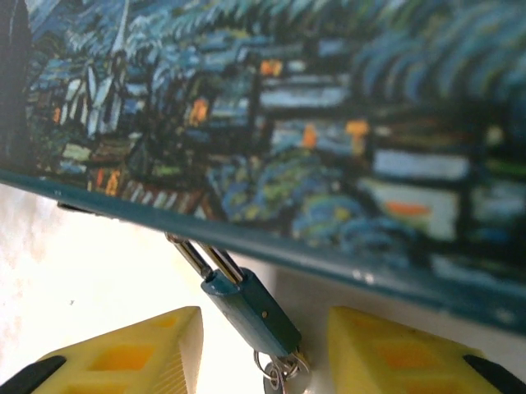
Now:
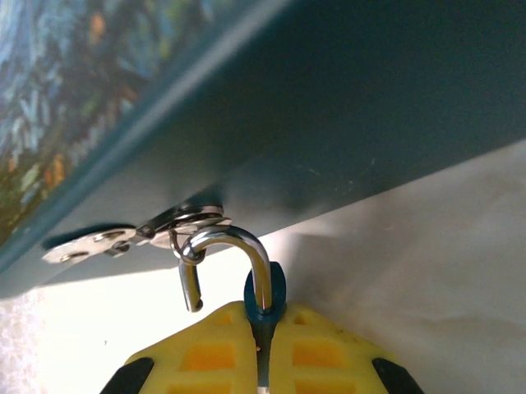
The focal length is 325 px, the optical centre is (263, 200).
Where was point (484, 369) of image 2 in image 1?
out of view
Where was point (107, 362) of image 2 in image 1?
[69, 323]
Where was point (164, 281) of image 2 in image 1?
[164, 259]
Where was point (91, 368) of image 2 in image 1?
[47, 325]
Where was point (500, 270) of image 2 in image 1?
out of view
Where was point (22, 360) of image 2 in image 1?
out of view
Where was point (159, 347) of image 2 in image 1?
on the gripper
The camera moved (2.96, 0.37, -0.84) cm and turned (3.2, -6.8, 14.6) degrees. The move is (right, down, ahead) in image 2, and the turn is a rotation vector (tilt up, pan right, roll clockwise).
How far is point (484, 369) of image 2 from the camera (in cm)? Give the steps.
In image 1: out of view, so can't triangulate
Estimated depth ≈ 7.1 cm
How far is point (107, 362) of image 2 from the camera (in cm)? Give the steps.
In image 1: (69, 323)
Lens distortion: small
Without the rotation = (69, 323) rotated by (-3.2, 6.8, -14.6) degrees = (151, 376)
Shift in x = 151 - 107 = 44 px
Pixels from centre = 151 - 263 = -112 px
Depth = (focal length · move right - pixels from centre · move ahead) / shift = (325 · 2.96 - (-112) · (-0.84)) / 44 = (962 - 94.08) / 44 = 867.92 / 44 = 19.7 cm
